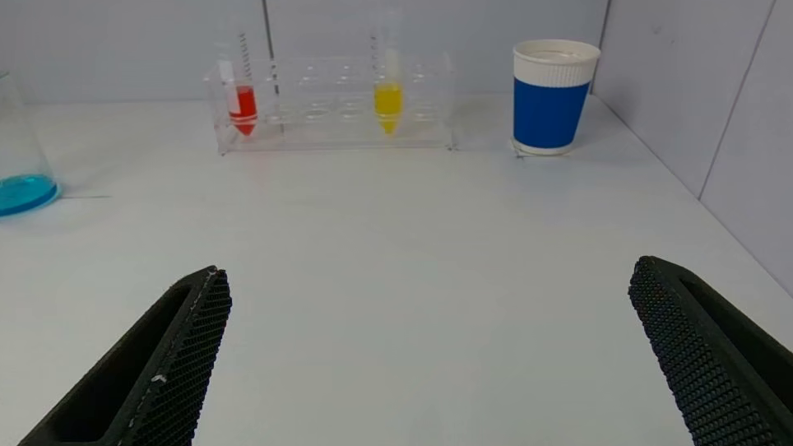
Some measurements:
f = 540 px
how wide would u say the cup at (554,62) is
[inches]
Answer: Maybe 2.5 in.
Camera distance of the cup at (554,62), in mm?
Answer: I'd say 460 mm.
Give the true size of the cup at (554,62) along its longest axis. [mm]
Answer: I'd say 109 mm.
